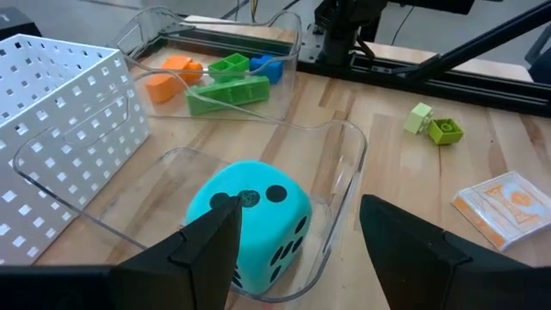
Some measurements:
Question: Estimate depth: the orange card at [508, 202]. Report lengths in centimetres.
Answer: 29.6

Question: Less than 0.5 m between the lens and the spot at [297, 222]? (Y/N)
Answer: Y

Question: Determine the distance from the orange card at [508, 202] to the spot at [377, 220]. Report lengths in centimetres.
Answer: 29.8

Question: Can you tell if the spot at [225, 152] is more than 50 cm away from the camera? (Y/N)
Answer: N

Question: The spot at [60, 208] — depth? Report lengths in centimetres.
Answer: 27.6

